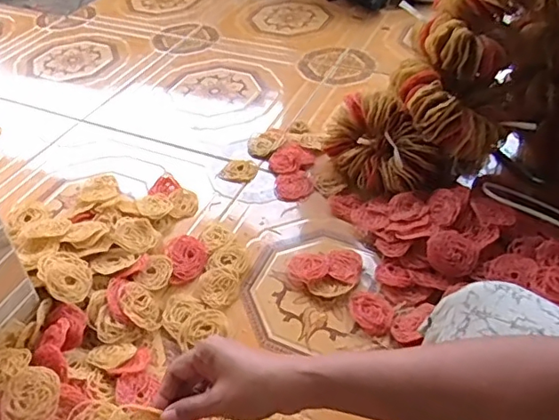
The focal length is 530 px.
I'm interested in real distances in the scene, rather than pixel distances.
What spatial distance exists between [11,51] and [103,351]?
1.010 m

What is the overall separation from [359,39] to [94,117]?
2.089 feet

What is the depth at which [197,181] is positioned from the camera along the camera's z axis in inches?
35.53

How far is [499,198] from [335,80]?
0.494 m

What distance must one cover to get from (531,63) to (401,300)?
0.402 metres

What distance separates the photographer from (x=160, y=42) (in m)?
1.306

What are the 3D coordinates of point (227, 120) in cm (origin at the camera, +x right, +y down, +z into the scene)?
(-10.7, -18.0, 104.9)

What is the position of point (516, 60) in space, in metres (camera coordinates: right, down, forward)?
(0.343, -0.219, 0.794)

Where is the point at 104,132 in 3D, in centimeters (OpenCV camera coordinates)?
(-34.8, -15.5, 102.3)

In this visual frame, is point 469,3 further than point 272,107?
No

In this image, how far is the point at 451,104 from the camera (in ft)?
2.470

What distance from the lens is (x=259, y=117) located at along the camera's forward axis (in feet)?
3.464

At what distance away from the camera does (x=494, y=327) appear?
19.54 inches

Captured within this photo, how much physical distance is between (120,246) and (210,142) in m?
0.322

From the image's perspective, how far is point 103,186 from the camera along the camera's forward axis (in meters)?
0.863

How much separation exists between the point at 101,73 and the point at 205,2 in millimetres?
454

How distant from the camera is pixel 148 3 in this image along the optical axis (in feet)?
4.912

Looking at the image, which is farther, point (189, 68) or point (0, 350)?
point (189, 68)

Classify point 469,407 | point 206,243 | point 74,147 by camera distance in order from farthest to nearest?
point 74,147
point 206,243
point 469,407

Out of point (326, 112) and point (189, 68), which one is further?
point (189, 68)

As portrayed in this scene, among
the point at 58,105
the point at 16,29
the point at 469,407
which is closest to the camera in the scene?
the point at 469,407

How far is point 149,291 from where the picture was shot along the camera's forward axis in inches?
27.79

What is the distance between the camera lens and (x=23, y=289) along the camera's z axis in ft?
2.037
